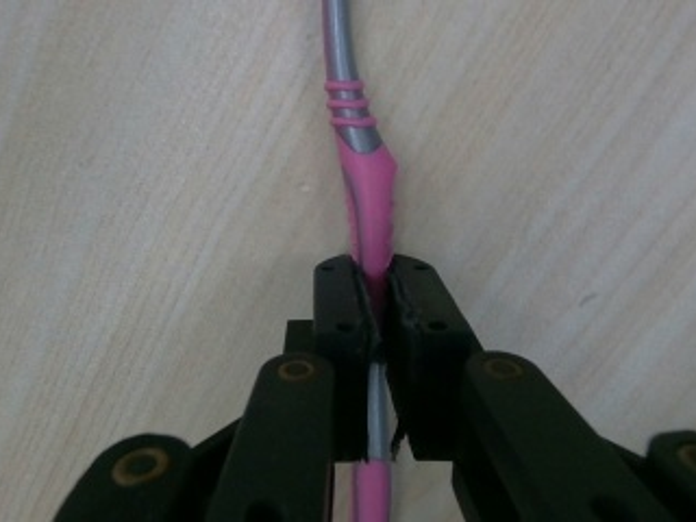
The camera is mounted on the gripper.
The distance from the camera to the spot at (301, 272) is 11.1 cm.
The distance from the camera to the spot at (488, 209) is 10.8 cm.
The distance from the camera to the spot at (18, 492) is 12.5 cm.
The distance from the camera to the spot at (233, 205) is 10.7 cm.
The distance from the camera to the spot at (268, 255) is 11.0 cm.
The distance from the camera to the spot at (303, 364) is 7.0 cm.
